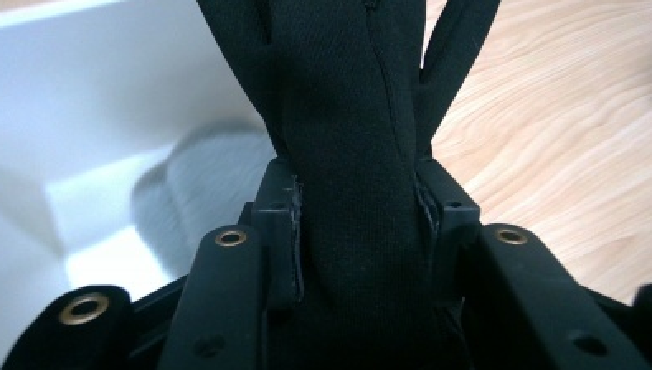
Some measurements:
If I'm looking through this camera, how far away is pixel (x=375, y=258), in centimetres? 8.6 cm
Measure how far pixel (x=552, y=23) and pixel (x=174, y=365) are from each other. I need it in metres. 0.507 m
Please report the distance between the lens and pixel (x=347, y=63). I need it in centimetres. 8.3 cm
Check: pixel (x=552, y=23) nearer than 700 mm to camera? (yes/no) yes
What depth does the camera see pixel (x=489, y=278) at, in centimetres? 6.9 cm
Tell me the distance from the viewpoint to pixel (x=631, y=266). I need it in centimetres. 32.8 cm
